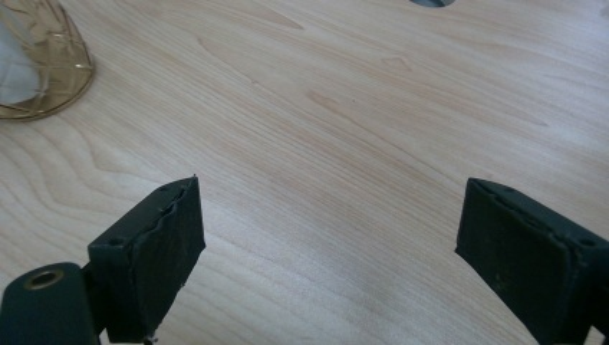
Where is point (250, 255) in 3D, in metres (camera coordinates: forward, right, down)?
(0.150, -0.026, 0.040)

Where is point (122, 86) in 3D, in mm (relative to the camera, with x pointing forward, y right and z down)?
(195, -114, -54)

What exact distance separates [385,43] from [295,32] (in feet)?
0.218

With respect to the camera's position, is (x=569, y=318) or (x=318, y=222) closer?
(x=569, y=318)

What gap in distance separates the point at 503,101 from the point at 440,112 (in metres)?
0.047

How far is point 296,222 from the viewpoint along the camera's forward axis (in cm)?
15.9

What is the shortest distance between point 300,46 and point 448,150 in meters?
0.122

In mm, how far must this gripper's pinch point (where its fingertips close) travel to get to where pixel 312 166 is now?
63

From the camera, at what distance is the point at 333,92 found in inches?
7.93

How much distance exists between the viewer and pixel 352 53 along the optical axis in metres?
0.220

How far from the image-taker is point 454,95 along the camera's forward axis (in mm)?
206

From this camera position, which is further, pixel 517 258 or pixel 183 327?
pixel 183 327

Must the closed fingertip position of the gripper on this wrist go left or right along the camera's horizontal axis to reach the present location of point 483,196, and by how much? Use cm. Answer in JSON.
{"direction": "right", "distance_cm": 3.8}

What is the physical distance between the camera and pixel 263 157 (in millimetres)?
176

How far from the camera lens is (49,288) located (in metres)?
0.055

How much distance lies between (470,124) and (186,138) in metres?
0.173

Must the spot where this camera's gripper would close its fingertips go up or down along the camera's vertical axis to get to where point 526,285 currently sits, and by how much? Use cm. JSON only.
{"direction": "down", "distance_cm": 1.9}

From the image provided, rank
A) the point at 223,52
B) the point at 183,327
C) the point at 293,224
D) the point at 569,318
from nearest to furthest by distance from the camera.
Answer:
the point at 569,318 → the point at 183,327 → the point at 293,224 → the point at 223,52

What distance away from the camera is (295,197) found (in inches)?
6.50

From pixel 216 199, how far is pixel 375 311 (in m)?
0.095

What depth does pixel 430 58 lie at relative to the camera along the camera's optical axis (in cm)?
22.2

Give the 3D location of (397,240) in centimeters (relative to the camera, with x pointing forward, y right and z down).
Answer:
(15.7, 4.7, 3.5)

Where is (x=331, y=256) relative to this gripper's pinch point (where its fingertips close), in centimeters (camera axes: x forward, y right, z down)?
(3.9, 0.4, 3.4)

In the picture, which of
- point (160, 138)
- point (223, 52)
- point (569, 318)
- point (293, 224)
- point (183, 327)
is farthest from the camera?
point (223, 52)

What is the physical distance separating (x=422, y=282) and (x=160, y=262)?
0.123 m

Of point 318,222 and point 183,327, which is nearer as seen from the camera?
point 183,327

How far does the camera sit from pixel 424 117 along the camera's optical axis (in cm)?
19.6
